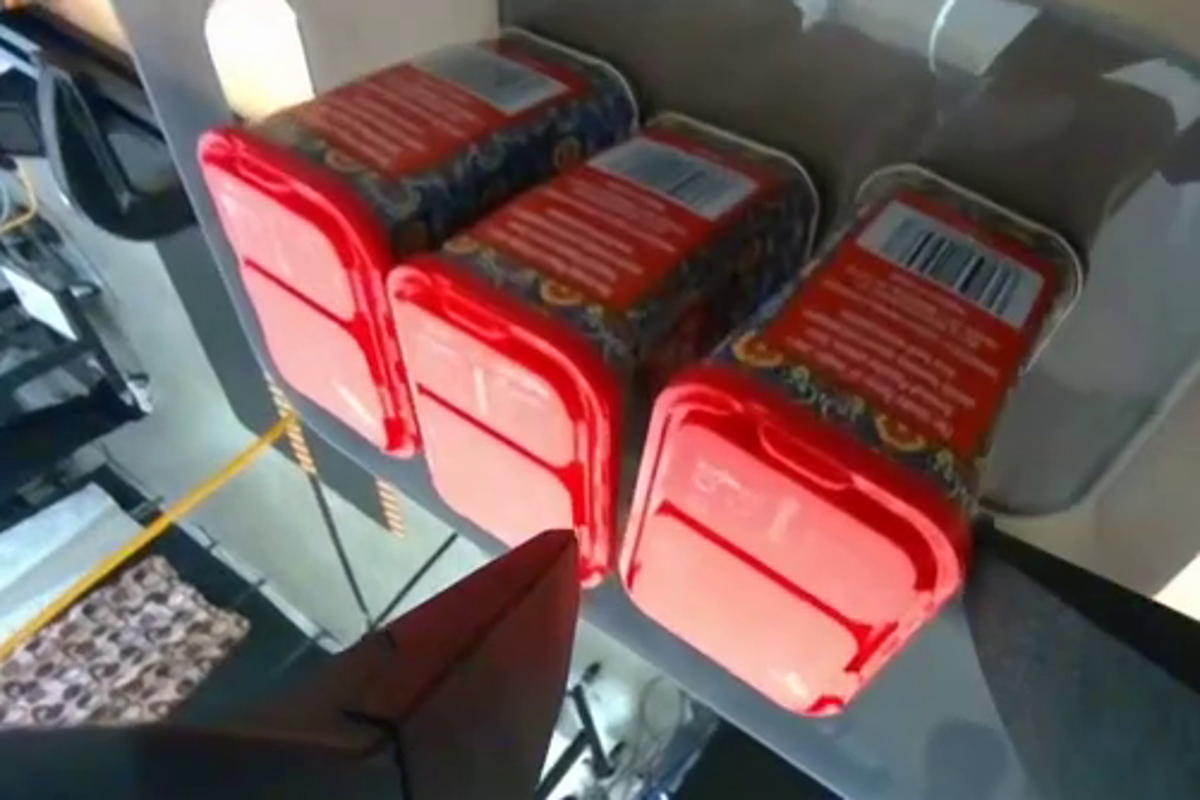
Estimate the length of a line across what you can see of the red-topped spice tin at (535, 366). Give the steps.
Real size ≈ 9.8 cm
Endpoints: (448, 503), (693, 119)
Apparent size = √((693 - 448)² + (503 - 119)²) = 456 px
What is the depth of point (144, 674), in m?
3.697
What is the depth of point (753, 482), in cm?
11.0
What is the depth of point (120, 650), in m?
3.684
